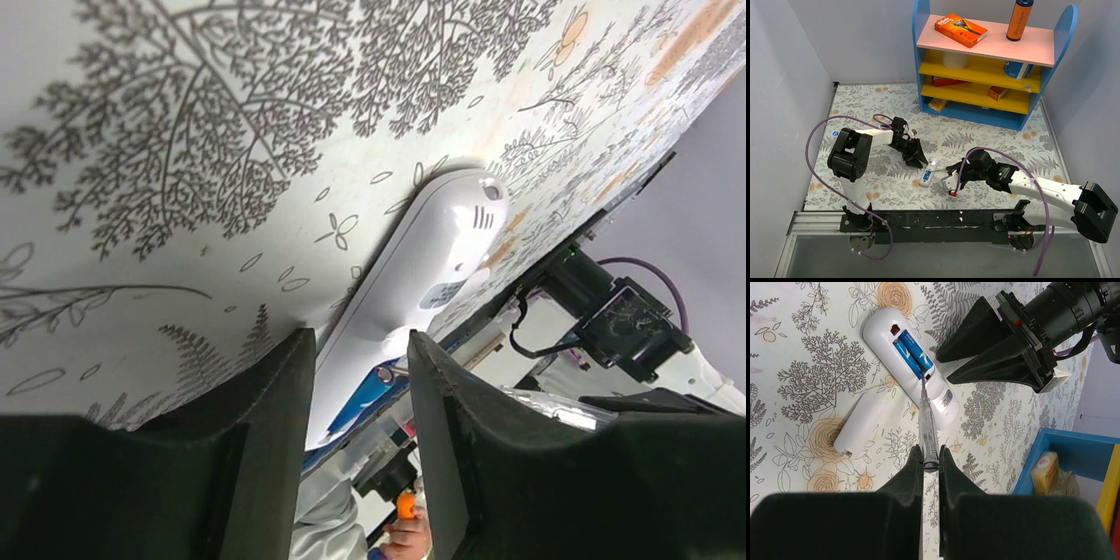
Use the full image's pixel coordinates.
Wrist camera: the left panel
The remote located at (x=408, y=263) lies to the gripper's right.
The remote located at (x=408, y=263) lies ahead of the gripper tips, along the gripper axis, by 12 mm.
